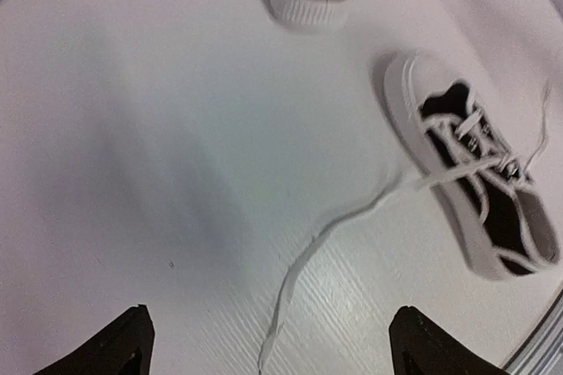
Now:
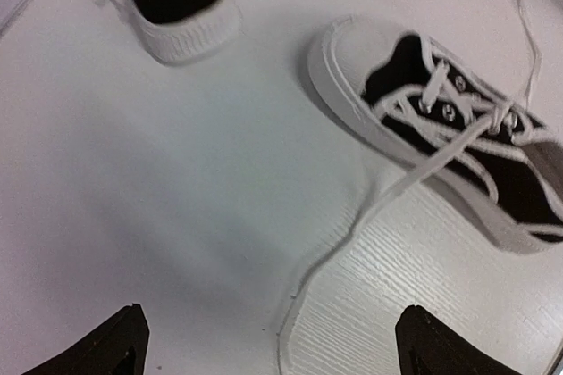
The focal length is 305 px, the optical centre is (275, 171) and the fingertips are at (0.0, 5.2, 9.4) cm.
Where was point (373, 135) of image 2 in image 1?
[414, 140]
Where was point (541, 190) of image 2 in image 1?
[518, 224]
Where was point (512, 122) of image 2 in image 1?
[512, 170]
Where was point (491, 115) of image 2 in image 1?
[500, 158]
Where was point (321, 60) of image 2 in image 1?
[399, 72]
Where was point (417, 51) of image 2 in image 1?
[464, 97]
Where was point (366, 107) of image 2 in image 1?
[419, 118]
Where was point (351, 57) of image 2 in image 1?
[421, 79]
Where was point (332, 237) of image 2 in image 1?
[357, 203]
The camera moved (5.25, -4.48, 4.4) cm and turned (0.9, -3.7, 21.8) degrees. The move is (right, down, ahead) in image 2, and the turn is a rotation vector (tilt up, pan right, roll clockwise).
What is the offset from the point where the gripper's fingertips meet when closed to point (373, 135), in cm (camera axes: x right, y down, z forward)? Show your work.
Same point in image 1: (414, 140)
Lens distortion: too large to triangulate
Depth ≈ 19.3 cm
Right of the camera ≈ 6.5 cm
Down from the camera ≈ -2.4 cm
From the fingertips = (right, down, depth) - fingertips = (6.5, -2.4, 19.3) - (0.0, 5.2, 9.4) = (6.5, -7.6, 9.9) cm
Between the fingers? no
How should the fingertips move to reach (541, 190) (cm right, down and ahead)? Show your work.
Same point in image 1: (518, 224)
Lens distortion: too large to triangulate
Depth ≈ 13.4 cm
Right of the camera ≈ 15.9 cm
Down from the camera ≈ 1.2 cm
From the fingertips = (right, down, depth) - fingertips = (15.9, 1.2, 13.4) - (0.0, 5.2, 9.4) = (15.9, -4.0, 4.0) cm
Between the fingers? no
